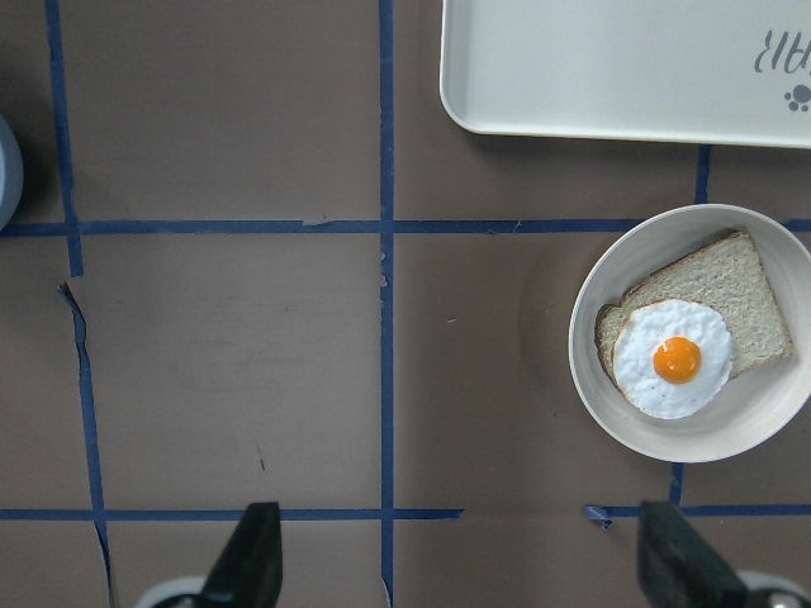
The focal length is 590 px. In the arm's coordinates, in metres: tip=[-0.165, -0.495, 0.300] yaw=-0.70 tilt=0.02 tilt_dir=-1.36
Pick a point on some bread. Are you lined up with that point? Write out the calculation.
Bread: pixel (722, 275)
Spot straight below the gripper: (420, 330)
Gap right in the picture ≈ 0.226 m
Gap up in the picture ≈ 0.040 m
Picture right, in the arm's axes = (cos(yaw), sin(yaw)) = (cos(-0.70), sin(-0.70)) = (0.765, -0.644)
Picture up, in the arm's axes = (-sin(yaw), cos(yaw)) = (0.644, 0.765)
Move = gap right × picture right + gap up × picture up = 0.226 × (0.765, -0.644) + 0.040 × (0.644, 0.765) = (0.199, -0.115) m
Target = tip + move = (-0.165, -0.495) + (0.199, -0.115) = (0.034, -0.610) m
Distance to move = √(0.199² + (-0.115)²) = 0.230 m
Lined up (within 0.02 m)? 0.230 ≥ 0.02, so no
